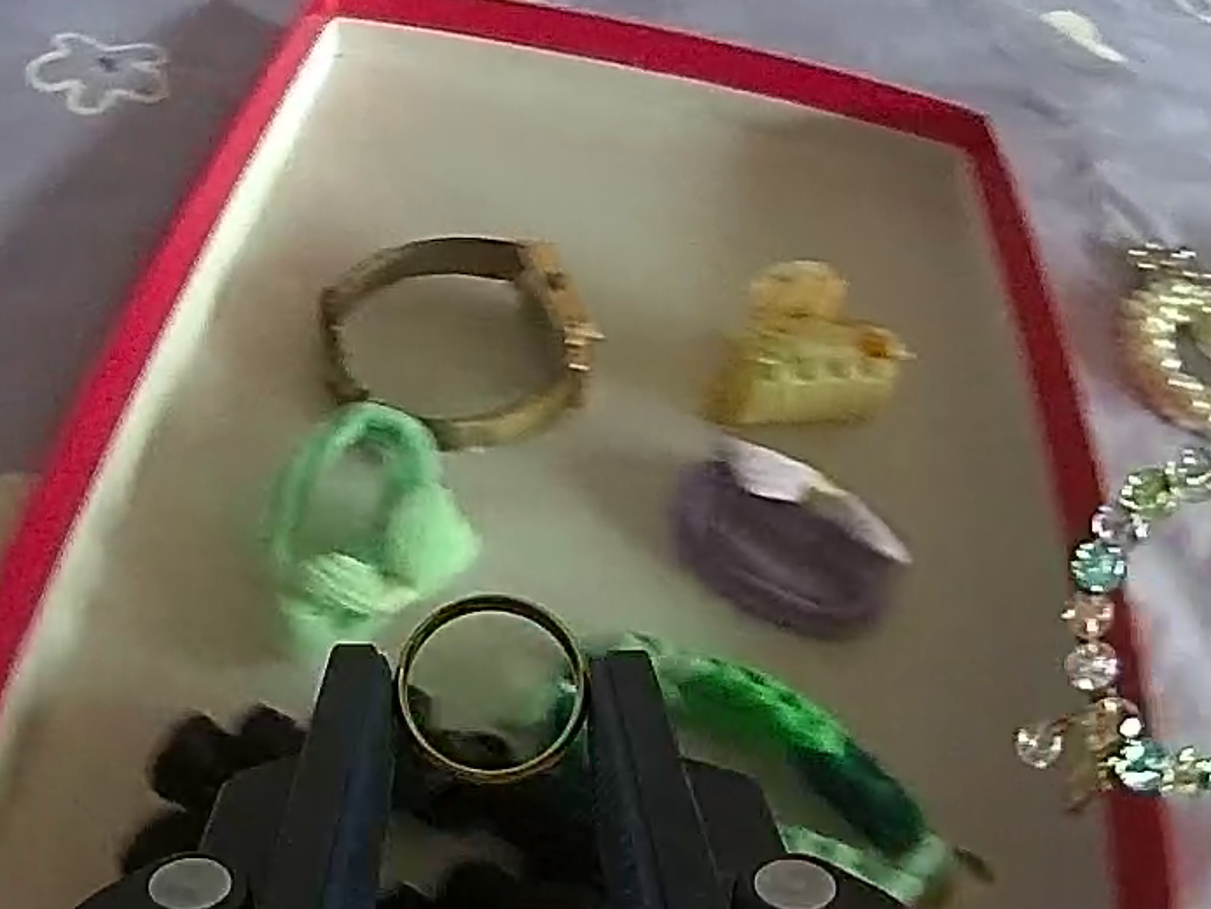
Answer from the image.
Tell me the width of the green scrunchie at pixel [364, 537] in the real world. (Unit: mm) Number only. 37
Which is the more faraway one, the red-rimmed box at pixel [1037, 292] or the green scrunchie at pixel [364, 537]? red-rimmed box
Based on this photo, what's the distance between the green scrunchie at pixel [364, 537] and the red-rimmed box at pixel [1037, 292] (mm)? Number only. 183
